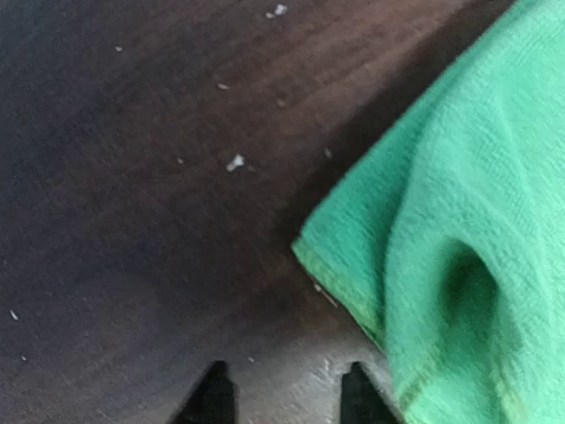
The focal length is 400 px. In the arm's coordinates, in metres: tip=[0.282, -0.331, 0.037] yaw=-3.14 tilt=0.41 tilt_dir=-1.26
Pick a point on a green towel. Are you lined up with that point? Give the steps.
Green towel: at (482, 244)
Spot straight below the gripper: (298, 336)
Error right in the image ≈ 0.048 m
Error up in the image ≈ 0.036 m
Image right, in the arm's axes = (cos(yaw), sin(yaw)) = (cos(-3.14), sin(-3.14)) = (-1.000, -0.002)
Image up, in the arm's axes = (-sin(yaw), cos(yaw)) = (0.002, -1.000)
Move = error right × image right + error up × image up = 0.048 × (-1.000, -0.002) + 0.036 × (0.002, -1.000) = (-0.048, -0.036) m
New position = tip + move = (0.282, -0.331) + (-0.048, -0.036) = (0.234, -0.367) m
Length of the move = √((-0.048)² + (-0.036)²) = 0.060 m
Lined up (within 0.02 m)? 0.060 ≥ 0.02, so no
